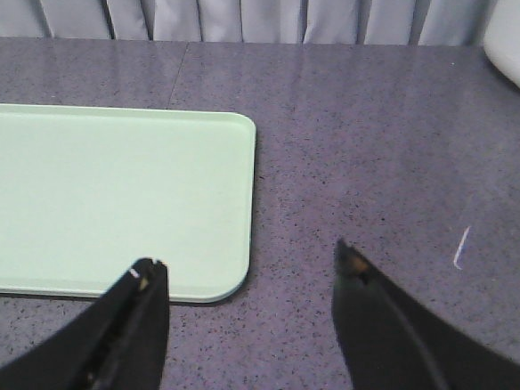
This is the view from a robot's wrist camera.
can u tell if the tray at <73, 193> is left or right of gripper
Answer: That's left.
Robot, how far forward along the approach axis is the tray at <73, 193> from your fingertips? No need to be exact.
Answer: That'd be 29cm.
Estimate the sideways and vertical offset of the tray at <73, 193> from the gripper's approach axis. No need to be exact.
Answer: Shift 17cm to the left and 11cm down.
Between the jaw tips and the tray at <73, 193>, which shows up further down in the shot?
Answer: The jaw tips are further down in the shot.
